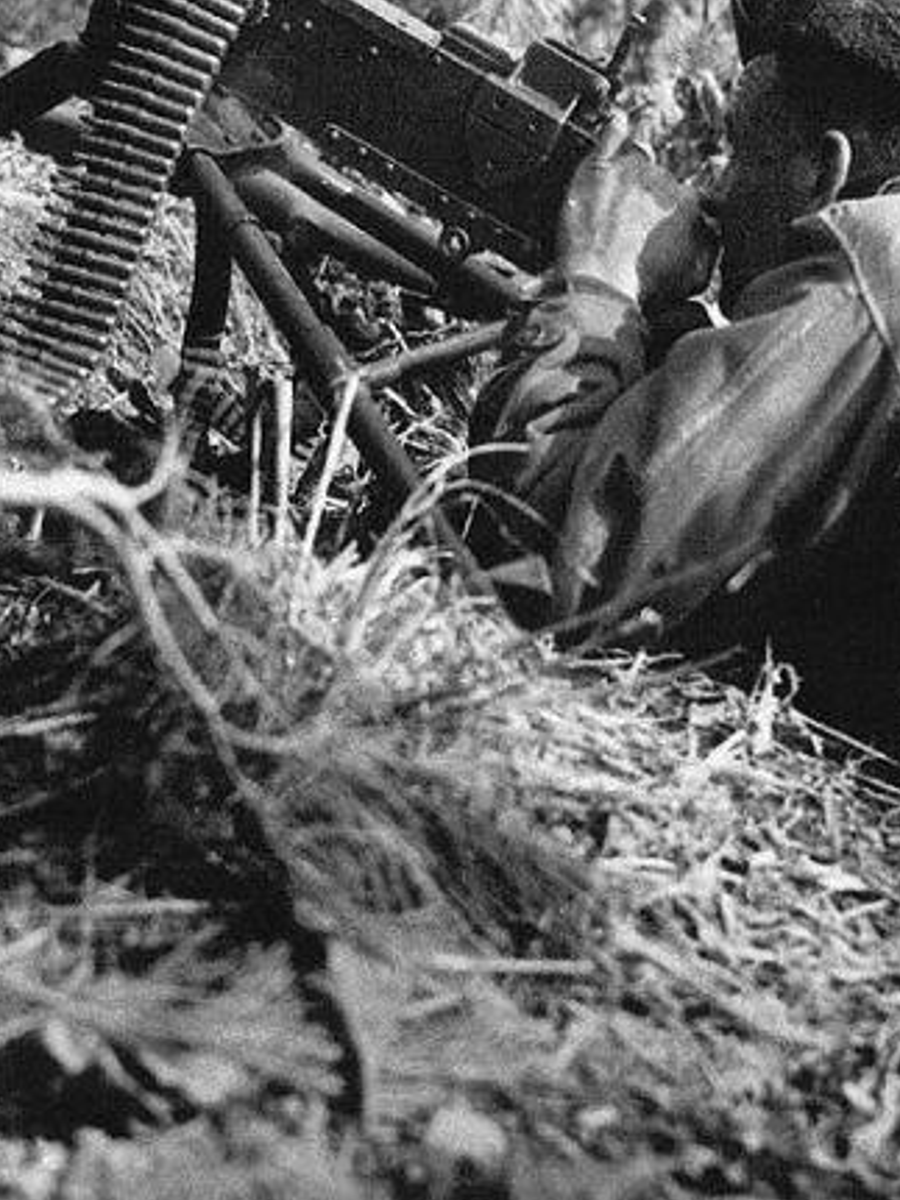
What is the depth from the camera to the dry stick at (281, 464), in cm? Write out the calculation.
Opposite edges: (283, 374), (280, 537)
Actual span across the line of sight ≈ 23.5 cm
Span in the image = sqrt((283 - 280)^2 + (537 - 374)^2) = 163 px
Focal length ≈ 2150 px
Distance from the camera = focal length * actual span / span in the image = 2150 * 23.5 / 163 = 310.0 cm
